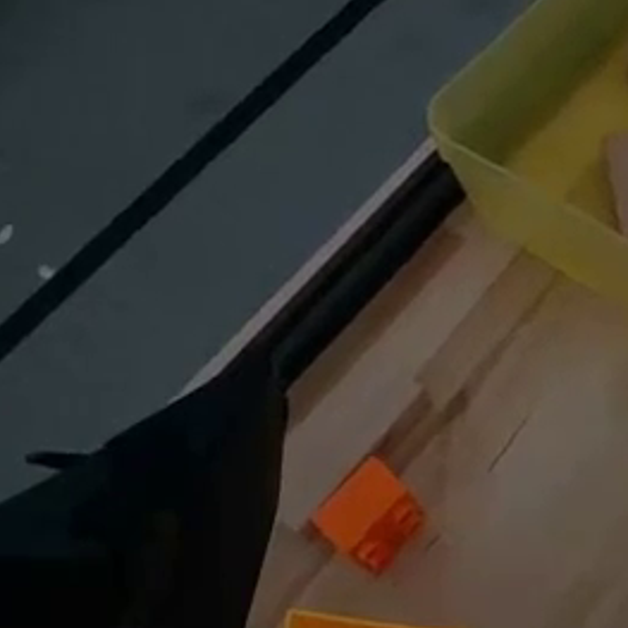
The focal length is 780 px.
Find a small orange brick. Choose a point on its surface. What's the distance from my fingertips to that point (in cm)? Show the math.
Where the fingertips would meet: pixel (490, 394), depth ≈ 11.0 cm
Small orange brick: pixel (368, 512), depth ≈ 27.6 cm
Forward = object depth − fingertip depth = 27.6 − 11.0 = 16.6 cm
Right of the fingertips ≈ -2.8 cm
Down from the fingertips ≈ 7.1 cm
Distance = √(forward² + right² + down²) = √(16.6² + (-2.8)² + 7.1²) = 18.3 cm
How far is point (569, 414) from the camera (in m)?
0.31
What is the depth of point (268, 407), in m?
0.09
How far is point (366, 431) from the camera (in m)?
0.31
